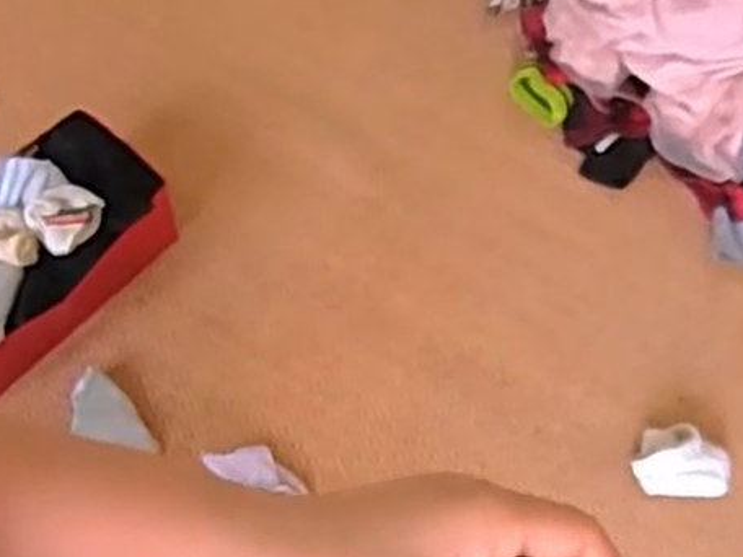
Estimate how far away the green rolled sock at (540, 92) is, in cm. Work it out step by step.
Edge pixels: (511, 75), (568, 116)
Actual size: about 7.4 cm
Size in pixels = sqrt((568 - 511)^2 + (116 - 75)^2) = 70 px
Focal length: about 1040 px
Depth = focal length * actual size / size in pixels = 1040 * 7.4 / 70 = 109.9 cm
